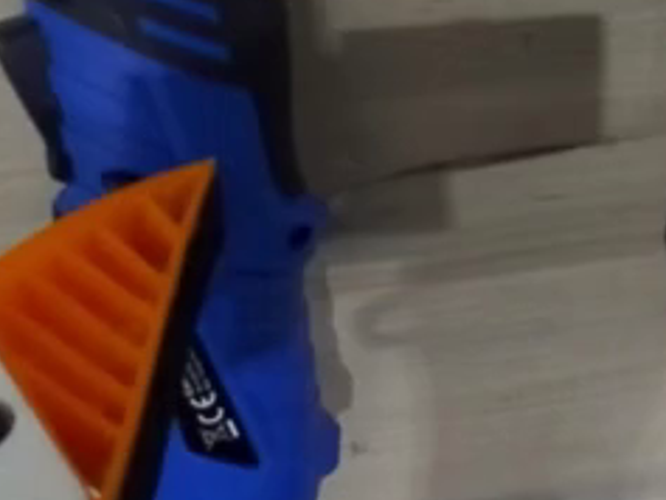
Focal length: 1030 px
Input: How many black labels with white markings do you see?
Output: Just one.
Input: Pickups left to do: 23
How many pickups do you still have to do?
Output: 23 pickups.
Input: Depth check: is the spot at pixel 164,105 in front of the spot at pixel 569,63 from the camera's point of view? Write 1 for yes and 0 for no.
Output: 1
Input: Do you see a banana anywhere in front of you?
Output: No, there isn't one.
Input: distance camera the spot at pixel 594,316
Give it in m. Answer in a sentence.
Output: The camera is 0.282 meters from the spot at pixel 594,316.
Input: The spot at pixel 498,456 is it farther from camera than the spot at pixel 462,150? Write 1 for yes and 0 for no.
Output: 1
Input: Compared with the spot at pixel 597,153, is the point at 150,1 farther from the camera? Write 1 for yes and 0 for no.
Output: 0
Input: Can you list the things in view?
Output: I can see a blue and black tool on a pale wood-look surface, with my orange ribbed gripper finger in front of it.
